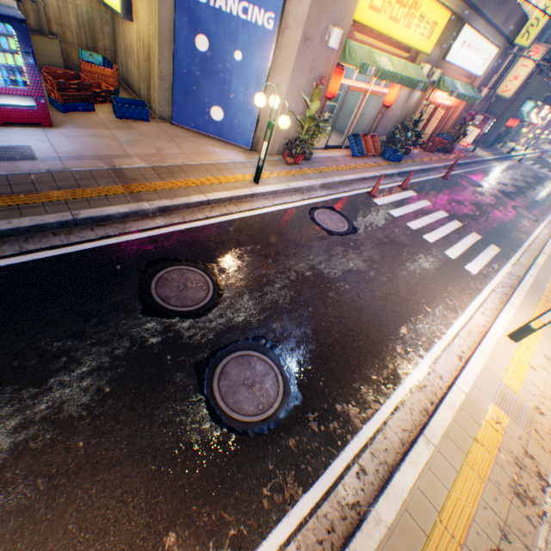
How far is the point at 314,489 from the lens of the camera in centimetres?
339

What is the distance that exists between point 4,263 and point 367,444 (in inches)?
240

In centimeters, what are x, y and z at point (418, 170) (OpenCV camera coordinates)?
(727, -535, 1398)

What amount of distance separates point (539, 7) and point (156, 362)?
23.4 metres

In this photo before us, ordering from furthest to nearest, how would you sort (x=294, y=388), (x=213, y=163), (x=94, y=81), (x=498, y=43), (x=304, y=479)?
(x=498, y=43) → (x=94, y=81) → (x=213, y=163) → (x=294, y=388) → (x=304, y=479)

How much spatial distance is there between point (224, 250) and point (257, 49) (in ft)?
19.0

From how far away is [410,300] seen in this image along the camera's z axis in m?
6.59

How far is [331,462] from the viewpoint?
12.0 feet

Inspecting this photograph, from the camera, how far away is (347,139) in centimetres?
1199

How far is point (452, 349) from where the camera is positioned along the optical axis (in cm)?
579

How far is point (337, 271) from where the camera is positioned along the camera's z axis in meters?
6.54

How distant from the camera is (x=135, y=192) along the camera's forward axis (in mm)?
6062

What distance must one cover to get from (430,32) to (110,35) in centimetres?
1172

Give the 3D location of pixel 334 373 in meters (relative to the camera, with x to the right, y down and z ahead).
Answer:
(0.99, 1.63, 4.61)

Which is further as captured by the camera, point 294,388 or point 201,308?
point 201,308

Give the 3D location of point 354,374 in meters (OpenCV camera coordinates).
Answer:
(1.34, 1.69, 4.70)

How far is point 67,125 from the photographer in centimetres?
718

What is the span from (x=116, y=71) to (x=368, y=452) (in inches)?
480

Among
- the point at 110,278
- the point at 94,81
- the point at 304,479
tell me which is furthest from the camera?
the point at 94,81

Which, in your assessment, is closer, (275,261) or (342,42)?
(275,261)

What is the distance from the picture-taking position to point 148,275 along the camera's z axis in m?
4.88

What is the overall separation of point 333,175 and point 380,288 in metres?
5.34

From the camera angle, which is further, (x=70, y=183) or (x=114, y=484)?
(x=70, y=183)
